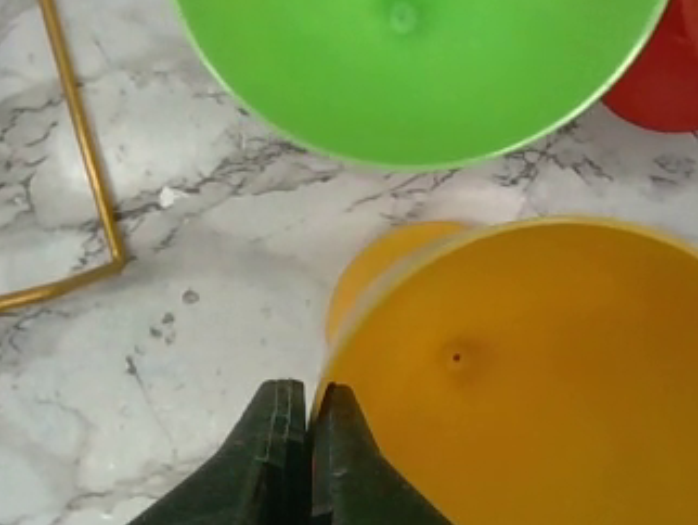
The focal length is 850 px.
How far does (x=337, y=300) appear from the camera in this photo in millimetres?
306

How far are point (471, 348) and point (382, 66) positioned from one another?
79mm

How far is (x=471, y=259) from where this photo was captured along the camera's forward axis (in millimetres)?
162

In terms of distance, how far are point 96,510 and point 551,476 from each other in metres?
0.213

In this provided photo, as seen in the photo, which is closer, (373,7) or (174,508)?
(174,508)

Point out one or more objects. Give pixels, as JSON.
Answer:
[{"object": "upright orange glass", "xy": [577, 424]}]

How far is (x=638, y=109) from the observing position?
290 millimetres

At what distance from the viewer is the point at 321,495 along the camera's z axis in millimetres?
93

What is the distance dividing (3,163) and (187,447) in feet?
0.413

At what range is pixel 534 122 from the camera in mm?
143

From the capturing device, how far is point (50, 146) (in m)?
0.310

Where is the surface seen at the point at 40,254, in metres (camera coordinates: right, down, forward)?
(-0.115, -0.003, 0.316)

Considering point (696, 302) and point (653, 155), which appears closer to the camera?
point (696, 302)

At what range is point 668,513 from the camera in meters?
0.162

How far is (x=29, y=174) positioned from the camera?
31.2 centimetres

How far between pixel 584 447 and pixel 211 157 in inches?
7.13

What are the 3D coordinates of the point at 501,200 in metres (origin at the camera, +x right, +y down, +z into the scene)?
(0.054, -0.022, 0.305)

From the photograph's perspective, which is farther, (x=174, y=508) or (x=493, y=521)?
(x=493, y=521)
